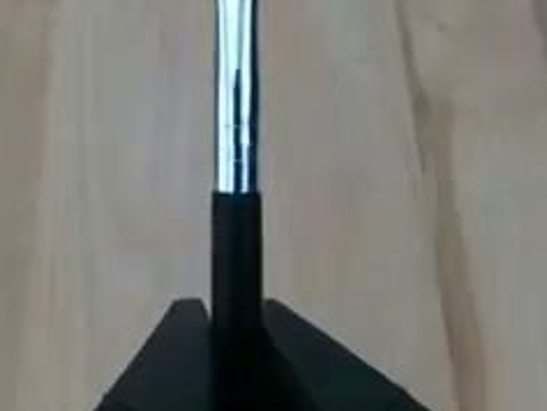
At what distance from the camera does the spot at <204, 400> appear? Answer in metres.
0.075 metres

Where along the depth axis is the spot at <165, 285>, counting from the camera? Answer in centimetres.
25.6 centimetres

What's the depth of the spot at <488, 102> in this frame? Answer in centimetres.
27.5 centimetres

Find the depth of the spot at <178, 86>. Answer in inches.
11.4 inches

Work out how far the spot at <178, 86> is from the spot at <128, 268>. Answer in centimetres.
7.6 centimetres

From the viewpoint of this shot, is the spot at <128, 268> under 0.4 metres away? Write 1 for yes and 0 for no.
1

